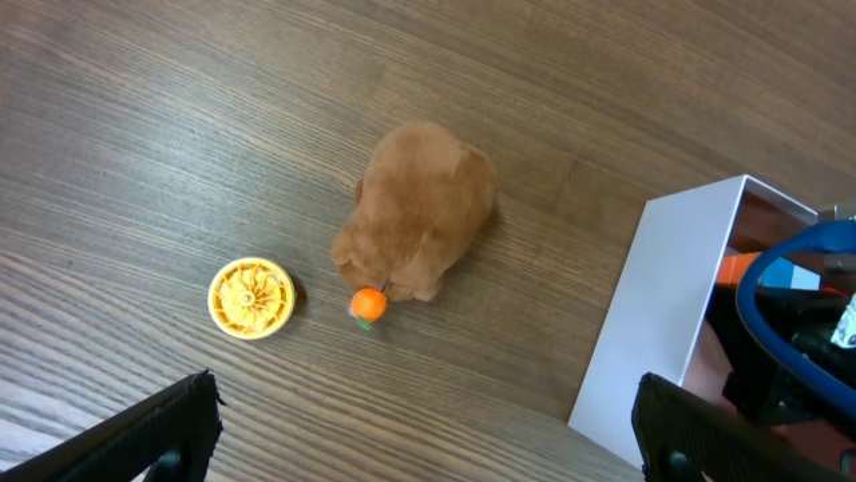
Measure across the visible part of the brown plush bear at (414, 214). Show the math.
Actual span ≈ 9.8 cm
Edge pixels: (374, 287), (456, 139)
Span in the image = √((456 − 374)² + (287 − 139)²) = 169 px
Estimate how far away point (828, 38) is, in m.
0.410
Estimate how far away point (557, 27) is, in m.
0.357
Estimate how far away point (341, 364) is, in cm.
29.8
